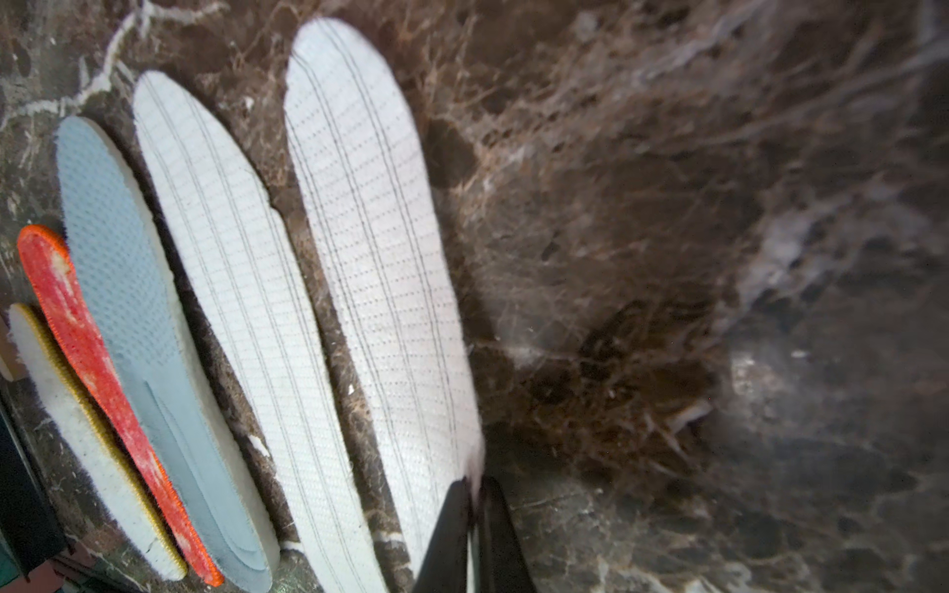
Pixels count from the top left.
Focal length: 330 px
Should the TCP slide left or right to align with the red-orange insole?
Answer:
left
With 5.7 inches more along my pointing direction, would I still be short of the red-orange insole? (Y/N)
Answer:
N
